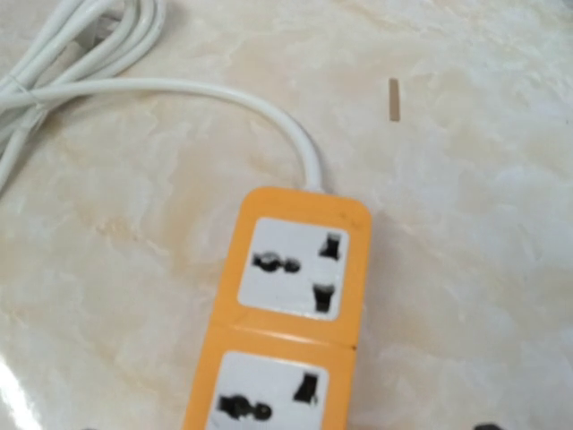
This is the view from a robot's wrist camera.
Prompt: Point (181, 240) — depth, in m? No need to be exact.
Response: 0.20

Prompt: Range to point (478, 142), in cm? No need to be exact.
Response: 22

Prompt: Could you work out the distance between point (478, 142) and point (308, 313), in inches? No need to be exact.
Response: 5

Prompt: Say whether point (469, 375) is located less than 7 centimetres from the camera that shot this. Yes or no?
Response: no

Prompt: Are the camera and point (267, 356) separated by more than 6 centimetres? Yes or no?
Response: yes

